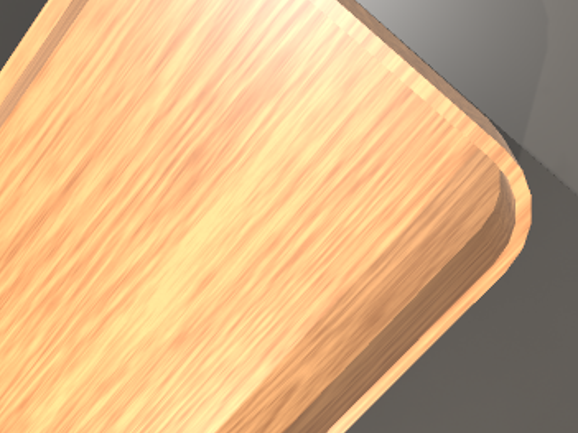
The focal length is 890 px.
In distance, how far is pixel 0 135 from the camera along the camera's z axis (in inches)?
7.89

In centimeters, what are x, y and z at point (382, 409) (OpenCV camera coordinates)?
(2.4, 5.0, 22.5)

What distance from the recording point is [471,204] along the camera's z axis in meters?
0.200

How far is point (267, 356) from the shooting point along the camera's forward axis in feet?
0.713

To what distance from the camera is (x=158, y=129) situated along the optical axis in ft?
0.649

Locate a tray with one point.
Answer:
(160,264)

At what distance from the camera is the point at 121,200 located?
20.4 centimetres

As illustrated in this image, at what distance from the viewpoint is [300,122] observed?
0.196 meters

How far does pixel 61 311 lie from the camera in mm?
215

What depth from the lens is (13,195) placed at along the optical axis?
0.205 m
